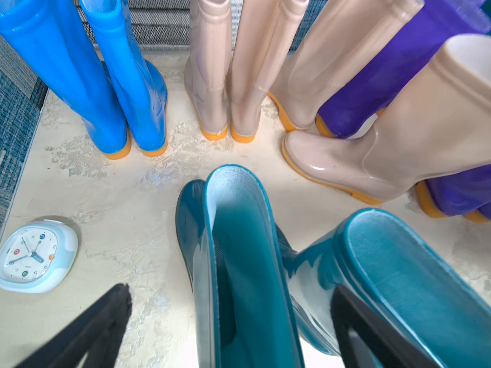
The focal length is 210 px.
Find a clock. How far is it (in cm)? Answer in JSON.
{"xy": [35, 258], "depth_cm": 31.1}
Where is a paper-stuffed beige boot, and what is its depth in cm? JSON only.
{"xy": [354, 27], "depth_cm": 32.2}
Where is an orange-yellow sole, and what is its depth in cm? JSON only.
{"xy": [365, 198], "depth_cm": 42.3}
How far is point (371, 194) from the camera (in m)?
0.40
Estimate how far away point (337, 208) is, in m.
0.42
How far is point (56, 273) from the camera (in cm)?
30.8
